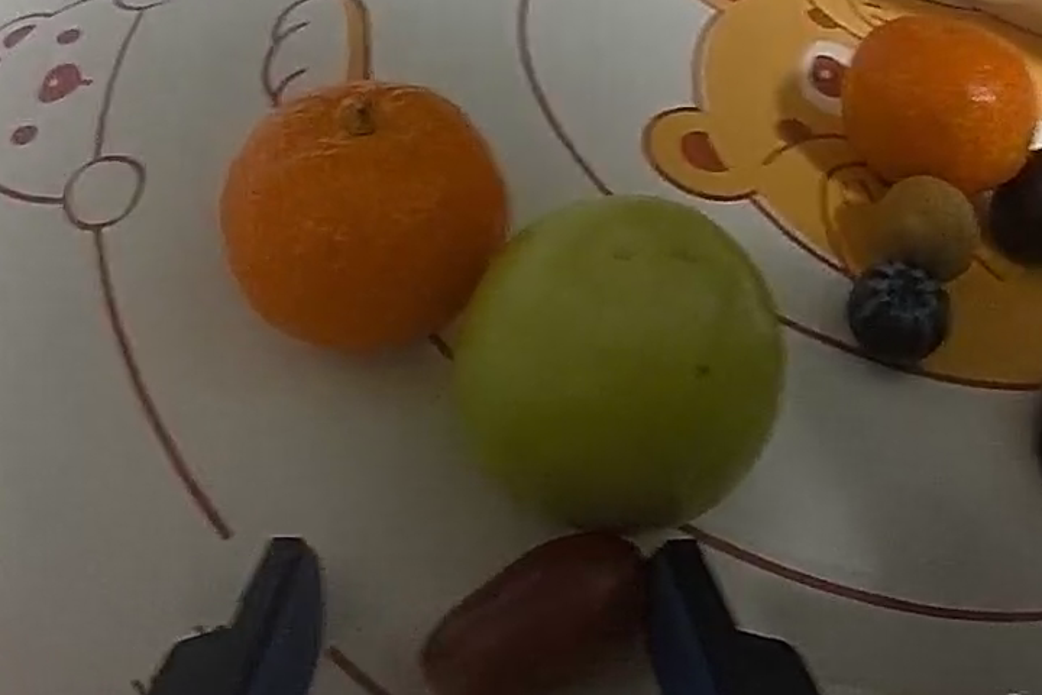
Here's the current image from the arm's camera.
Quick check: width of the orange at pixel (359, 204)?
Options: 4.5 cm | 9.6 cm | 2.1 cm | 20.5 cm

4.5 cm

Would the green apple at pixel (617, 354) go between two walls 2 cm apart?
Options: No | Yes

No

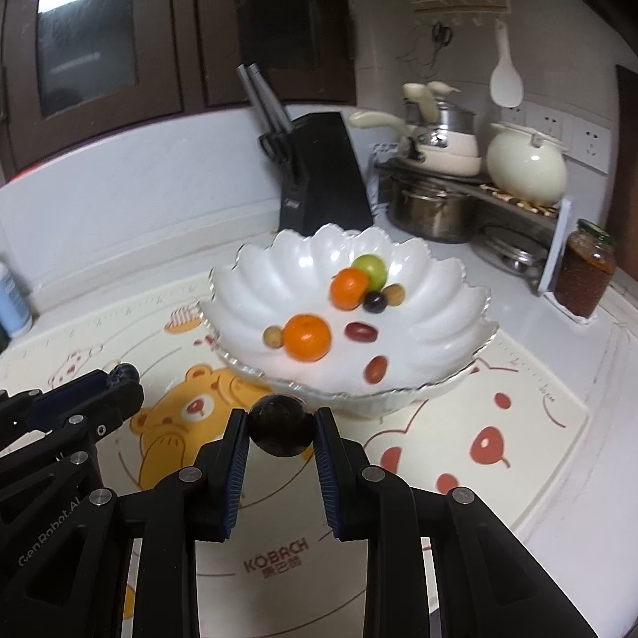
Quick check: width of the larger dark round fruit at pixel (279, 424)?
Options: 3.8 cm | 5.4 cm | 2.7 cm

2.7 cm

